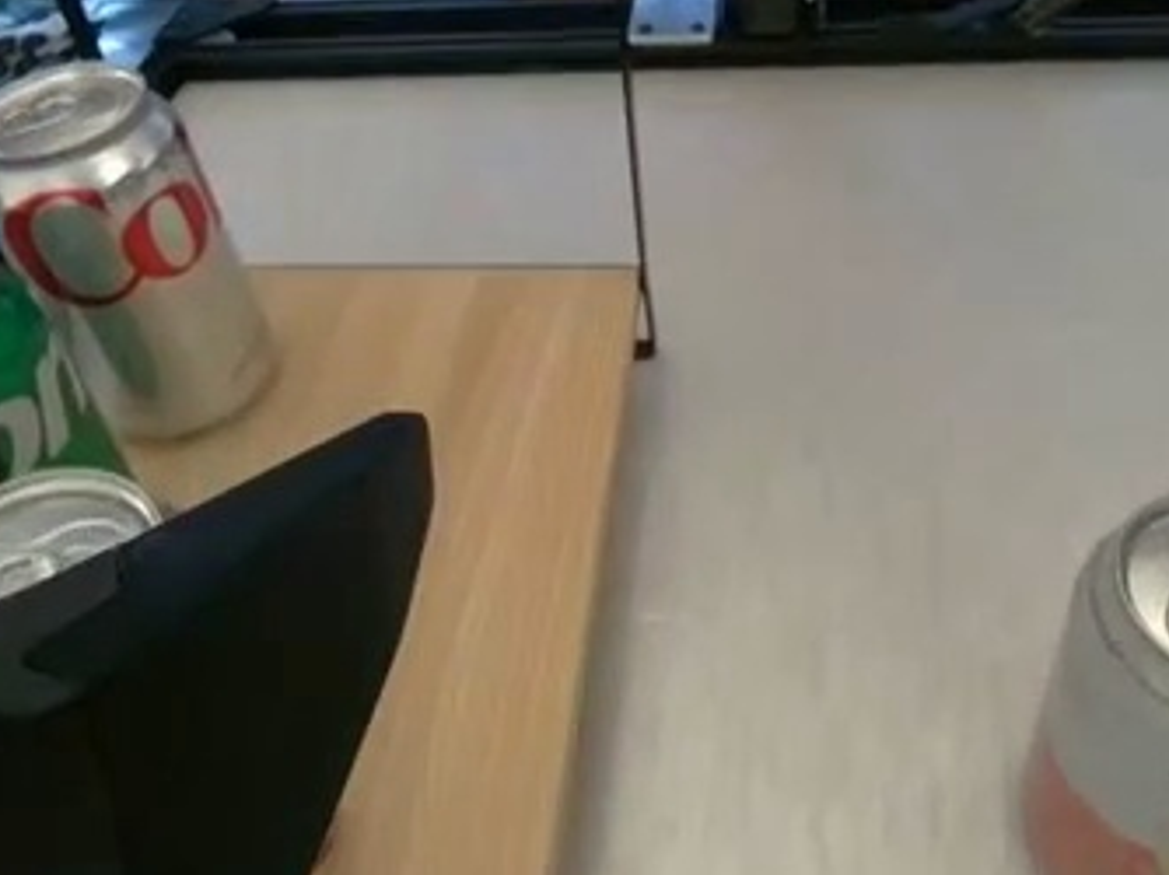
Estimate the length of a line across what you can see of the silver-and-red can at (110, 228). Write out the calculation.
Real size ≈ 12.7 cm
Edges: (33, 73), (208, 424)
Size in the image = √((208 − 33)² + (424 − 73)²) = 392 px
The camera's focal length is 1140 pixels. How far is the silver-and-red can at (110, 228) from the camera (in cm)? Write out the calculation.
Distance from the camera = focal length × real size ÷ size in the image = 1140 × 12.7 ÷ 392 = 36.9 cm
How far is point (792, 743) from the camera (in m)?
0.35
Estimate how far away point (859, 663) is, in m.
0.37
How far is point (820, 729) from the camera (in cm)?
35.2
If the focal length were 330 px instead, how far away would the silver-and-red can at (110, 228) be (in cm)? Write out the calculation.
Distance from the camera = focal length × real size ÷ size in the image = 330 × 12.7 ÷ 392 = 10.7 cm
